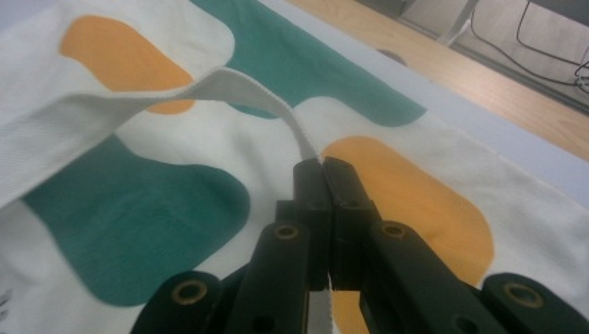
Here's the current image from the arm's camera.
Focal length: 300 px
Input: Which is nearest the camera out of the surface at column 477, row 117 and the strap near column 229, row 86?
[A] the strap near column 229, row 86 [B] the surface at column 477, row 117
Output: A
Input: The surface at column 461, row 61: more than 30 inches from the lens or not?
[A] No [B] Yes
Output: A
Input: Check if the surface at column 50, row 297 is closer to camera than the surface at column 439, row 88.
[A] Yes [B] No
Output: A
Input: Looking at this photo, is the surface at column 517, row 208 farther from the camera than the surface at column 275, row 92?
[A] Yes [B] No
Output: B
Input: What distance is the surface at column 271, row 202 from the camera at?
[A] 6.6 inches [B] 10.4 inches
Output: A
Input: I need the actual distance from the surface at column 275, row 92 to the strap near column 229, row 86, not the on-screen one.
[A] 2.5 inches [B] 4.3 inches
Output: A
